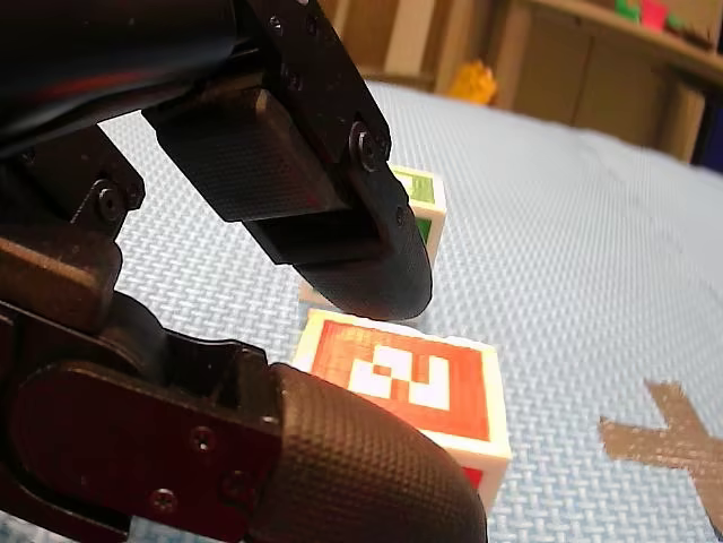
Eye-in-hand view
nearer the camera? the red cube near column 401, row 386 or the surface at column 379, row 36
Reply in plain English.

The red cube near column 401, row 386, by the look of it.

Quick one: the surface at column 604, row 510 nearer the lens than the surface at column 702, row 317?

Yes.

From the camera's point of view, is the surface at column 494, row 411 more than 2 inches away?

Yes.

